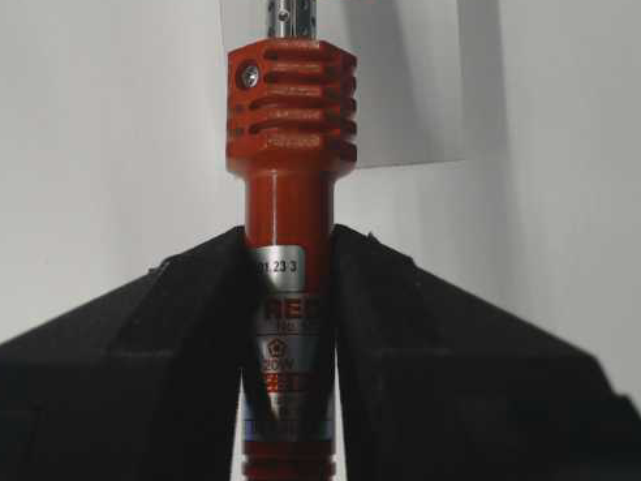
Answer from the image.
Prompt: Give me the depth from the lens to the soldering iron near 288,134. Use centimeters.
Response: 14.8 centimeters

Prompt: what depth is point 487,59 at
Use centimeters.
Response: 21.4 centimeters

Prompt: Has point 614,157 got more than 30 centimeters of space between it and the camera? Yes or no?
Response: No

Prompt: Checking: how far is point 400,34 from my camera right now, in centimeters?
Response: 19.7 centimeters

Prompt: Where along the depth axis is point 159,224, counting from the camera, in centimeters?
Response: 21.7 centimeters

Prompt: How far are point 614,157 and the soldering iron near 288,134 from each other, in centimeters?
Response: 10.6 centimeters

